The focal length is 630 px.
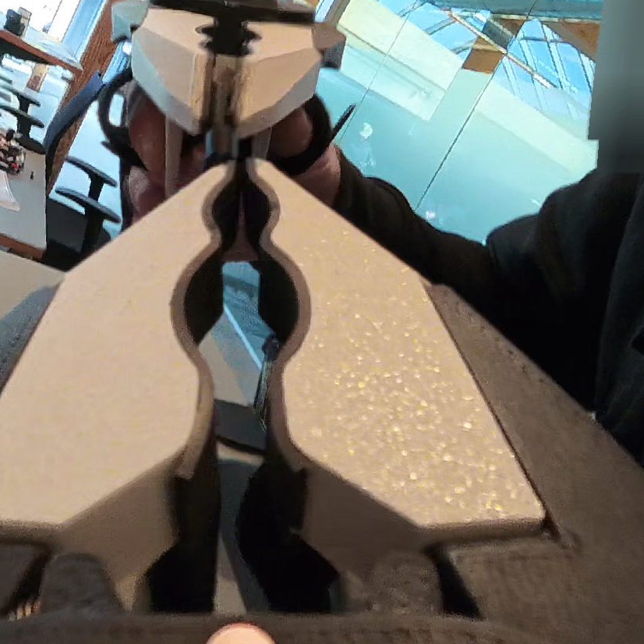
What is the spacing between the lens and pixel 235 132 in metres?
0.153

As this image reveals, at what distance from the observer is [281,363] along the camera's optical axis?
8.4 cm

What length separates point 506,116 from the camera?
9.905 feet

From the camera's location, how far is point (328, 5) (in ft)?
13.350

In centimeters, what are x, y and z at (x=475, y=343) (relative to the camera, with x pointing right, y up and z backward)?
(2.0, -0.1, -9.0)

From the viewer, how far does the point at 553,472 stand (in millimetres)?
75

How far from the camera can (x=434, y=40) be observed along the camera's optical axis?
11.683 feet

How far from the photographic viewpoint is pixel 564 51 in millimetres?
3145

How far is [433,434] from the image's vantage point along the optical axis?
77 millimetres

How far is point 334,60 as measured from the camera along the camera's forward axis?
0.219 m
